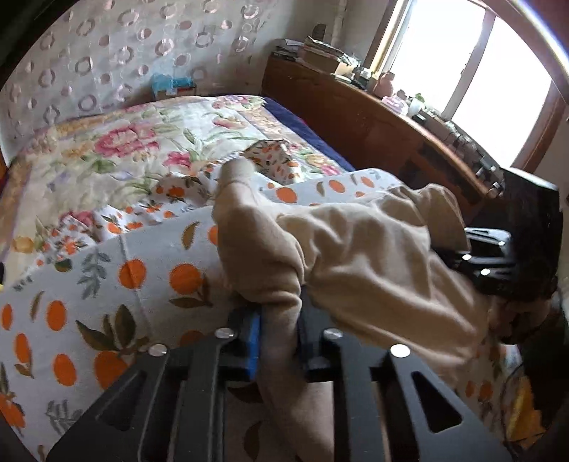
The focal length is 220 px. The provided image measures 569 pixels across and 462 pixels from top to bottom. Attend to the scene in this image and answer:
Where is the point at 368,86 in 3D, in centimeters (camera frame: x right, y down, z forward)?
(66.2, -113.1, 124.3)

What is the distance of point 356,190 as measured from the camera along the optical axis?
0.795 ft

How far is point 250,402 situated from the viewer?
9.3 centimetres

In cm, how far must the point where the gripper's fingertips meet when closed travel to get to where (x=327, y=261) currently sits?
3.7

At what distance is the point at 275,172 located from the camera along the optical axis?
603 millimetres

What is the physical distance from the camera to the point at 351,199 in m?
0.23

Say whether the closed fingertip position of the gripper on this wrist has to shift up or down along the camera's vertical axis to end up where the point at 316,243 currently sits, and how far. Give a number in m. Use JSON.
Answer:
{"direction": "up", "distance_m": 0.032}

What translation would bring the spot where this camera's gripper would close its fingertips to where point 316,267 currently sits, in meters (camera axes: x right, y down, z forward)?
(0.023, -0.018, 0.002)

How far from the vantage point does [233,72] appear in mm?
1416

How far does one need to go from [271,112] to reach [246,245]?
1113 millimetres

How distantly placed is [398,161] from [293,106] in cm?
93.3

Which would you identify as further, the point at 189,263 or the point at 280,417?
the point at 189,263

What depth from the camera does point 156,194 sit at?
46.8 cm

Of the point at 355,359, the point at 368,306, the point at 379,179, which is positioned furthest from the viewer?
the point at 379,179

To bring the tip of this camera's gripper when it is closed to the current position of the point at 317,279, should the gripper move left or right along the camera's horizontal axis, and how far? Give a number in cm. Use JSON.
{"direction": "right", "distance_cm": 2.4}

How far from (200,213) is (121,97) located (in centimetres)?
172.5

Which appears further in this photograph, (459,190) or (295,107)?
(295,107)

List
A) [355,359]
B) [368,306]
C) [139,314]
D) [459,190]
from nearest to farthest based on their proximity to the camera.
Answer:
[355,359] < [139,314] < [368,306] < [459,190]

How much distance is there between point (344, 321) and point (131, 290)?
0.13m

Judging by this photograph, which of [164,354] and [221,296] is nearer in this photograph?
[164,354]

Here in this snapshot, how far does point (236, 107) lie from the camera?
93.1 centimetres

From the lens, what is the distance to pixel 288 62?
136.9 cm

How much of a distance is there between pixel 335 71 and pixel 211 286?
5.272 feet

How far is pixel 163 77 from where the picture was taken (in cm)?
111.0

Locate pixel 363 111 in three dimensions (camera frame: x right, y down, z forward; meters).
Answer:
(0.525, -0.796, 1.130)

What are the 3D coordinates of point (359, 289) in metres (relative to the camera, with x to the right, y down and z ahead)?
(0.051, 0.032, 0.131)

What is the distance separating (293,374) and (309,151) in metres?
0.85
